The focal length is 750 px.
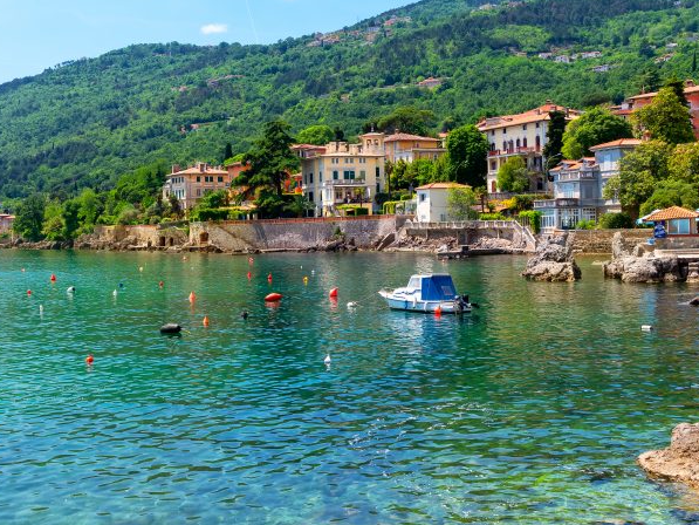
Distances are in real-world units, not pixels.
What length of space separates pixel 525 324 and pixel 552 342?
219 inches

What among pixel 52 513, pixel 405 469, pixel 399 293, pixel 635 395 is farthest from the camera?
pixel 399 293

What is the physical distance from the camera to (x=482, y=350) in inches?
1276

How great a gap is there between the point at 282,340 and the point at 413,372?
9335 mm

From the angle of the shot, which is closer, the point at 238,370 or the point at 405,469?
the point at 405,469

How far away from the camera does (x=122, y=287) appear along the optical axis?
63.8 metres

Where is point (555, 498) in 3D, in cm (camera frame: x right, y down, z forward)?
(414, 479, 1544)

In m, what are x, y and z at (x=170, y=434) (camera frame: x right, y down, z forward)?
(-4.91, 4.70, 20.00)

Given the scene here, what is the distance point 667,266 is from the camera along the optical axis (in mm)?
58788

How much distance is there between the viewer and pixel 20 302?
53.7m

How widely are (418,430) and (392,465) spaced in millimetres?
3078

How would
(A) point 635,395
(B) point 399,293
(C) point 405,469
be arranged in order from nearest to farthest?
1. (C) point 405,469
2. (A) point 635,395
3. (B) point 399,293

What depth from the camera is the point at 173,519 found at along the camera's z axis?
14200 millimetres

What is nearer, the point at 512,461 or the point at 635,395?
the point at 512,461

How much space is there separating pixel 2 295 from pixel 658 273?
170 feet

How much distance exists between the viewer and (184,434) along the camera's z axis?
19985 millimetres

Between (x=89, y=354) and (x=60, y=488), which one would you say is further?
(x=89, y=354)

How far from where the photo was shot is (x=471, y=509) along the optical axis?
1494 centimetres

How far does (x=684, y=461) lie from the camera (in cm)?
1686

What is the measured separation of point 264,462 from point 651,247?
57.9 metres

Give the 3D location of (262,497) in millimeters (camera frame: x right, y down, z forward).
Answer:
(-1823, 4921, 15429)

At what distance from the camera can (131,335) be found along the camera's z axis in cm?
3736

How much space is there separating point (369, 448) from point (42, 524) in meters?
8.01
